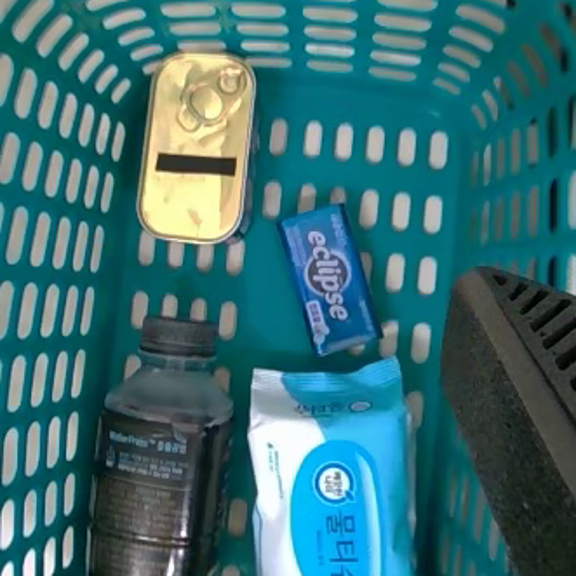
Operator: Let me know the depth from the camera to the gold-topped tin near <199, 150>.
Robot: 35.3 centimeters.
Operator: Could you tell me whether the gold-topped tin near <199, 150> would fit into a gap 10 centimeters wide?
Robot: Yes.
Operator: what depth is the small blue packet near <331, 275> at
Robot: 36.3 centimeters.
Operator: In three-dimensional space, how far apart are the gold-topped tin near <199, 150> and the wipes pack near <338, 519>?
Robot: 19.4 centimeters.
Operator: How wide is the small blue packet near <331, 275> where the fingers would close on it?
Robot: 3.5 centimeters.
